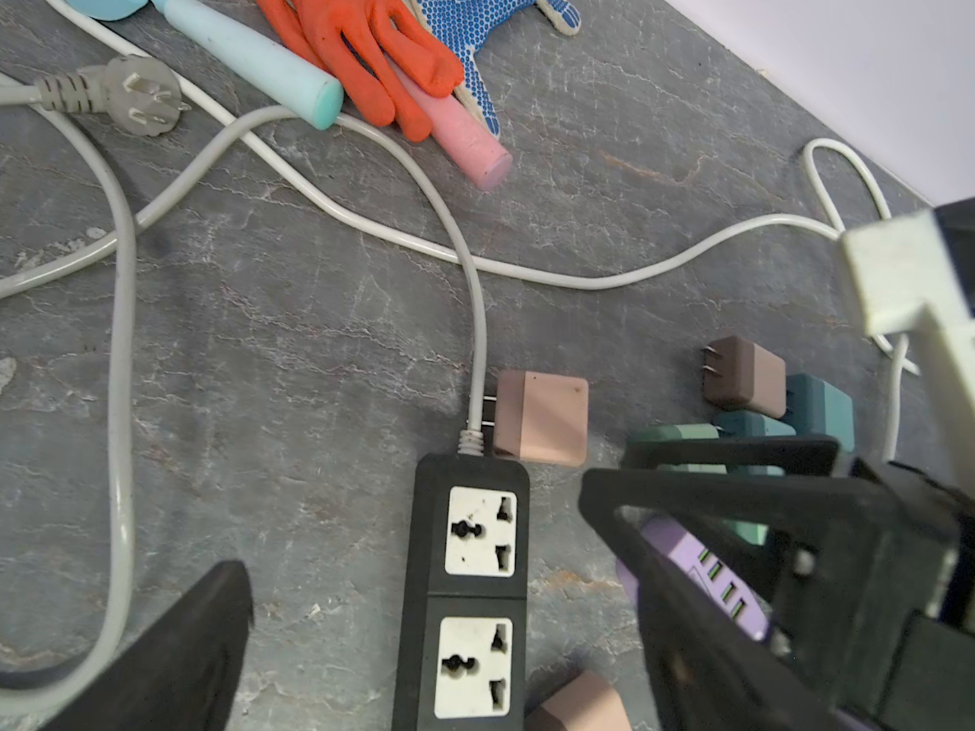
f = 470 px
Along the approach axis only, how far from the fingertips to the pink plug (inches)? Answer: 5 inches
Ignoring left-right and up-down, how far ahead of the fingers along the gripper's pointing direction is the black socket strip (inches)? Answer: 3 inches
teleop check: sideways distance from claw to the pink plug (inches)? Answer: 2 inches to the right
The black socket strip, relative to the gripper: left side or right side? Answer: right
